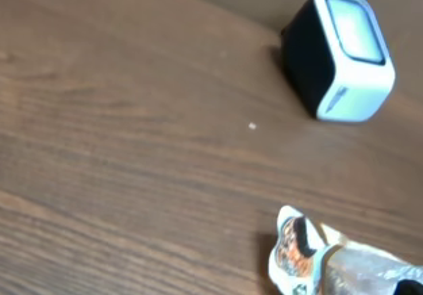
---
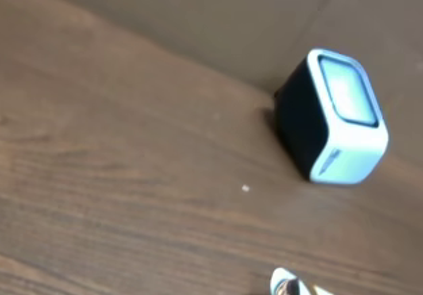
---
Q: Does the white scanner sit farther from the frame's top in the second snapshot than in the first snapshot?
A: yes
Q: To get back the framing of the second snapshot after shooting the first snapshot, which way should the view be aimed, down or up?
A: up
